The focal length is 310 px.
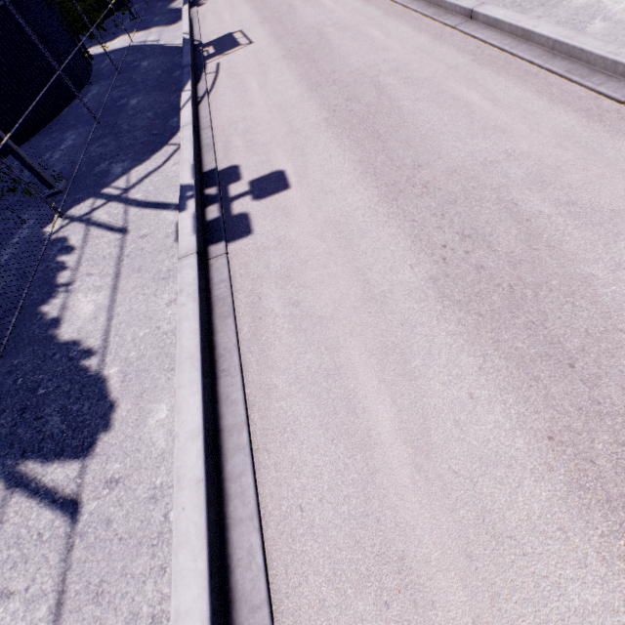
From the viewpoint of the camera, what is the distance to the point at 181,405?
3482 mm

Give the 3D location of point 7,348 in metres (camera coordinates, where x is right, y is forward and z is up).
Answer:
(-4.97, 5.09, -0.58)

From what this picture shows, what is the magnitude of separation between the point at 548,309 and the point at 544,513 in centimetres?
197

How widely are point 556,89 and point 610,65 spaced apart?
744mm

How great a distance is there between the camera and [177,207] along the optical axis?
6.80 metres

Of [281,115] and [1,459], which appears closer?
[1,459]

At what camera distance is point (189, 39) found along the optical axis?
13.1 m

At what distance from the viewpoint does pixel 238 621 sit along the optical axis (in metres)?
2.51

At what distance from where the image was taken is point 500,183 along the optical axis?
452 centimetres

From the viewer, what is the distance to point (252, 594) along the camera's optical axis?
8.48 ft

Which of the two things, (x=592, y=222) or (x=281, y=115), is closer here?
(x=592, y=222)

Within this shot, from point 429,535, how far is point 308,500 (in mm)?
1063

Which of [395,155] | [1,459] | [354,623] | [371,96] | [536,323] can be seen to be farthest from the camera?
[371,96]

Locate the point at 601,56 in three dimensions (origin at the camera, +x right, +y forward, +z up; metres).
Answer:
(4.79, 5.19, 4.26)

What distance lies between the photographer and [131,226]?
270 inches

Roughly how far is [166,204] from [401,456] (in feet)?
22.6

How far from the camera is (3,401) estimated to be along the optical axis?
4449 millimetres

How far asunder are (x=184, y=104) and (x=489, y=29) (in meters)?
7.89

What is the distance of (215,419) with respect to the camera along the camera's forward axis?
3.53 meters

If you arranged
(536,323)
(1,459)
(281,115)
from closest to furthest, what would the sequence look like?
(536,323)
(1,459)
(281,115)

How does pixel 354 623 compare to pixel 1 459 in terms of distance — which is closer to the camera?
pixel 354 623

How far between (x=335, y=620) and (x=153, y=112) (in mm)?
12908

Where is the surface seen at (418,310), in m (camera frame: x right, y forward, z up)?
(1.26, 3.73, 0.03)
